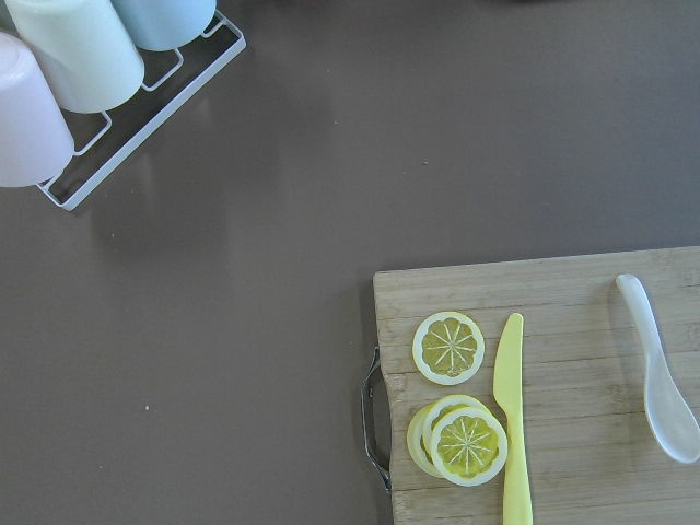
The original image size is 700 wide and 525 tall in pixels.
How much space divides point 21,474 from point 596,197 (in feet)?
1.787

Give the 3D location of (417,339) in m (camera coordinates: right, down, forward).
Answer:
(0.054, 0.060, 0.414)

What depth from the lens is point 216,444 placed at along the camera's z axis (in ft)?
1.376

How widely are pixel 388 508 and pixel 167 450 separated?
0.187 metres

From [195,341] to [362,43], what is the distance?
31.6cm

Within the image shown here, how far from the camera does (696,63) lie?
477mm

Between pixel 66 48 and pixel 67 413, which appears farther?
pixel 67 413

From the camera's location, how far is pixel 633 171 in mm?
458

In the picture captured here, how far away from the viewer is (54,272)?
1.466 feet

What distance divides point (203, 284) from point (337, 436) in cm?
17.2

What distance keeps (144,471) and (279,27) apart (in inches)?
16.38

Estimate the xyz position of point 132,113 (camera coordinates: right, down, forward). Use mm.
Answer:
(-201, -141, 469)

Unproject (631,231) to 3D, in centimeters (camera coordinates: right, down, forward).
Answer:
(24.8, -3.0, 44.8)

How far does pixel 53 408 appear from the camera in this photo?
0.426 meters

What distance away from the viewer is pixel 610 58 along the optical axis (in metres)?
0.479

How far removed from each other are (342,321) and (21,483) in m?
0.296

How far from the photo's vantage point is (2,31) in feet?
1.102

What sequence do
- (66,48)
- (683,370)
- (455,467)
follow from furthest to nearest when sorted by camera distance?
(683,370) → (455,467) → (66,48)

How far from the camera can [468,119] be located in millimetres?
469

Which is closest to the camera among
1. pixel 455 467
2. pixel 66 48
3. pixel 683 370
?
pixel 66 48

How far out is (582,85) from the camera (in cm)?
47.4

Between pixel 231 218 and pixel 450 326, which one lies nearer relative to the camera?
pixel 450 326

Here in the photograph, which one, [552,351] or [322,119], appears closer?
[552,351]
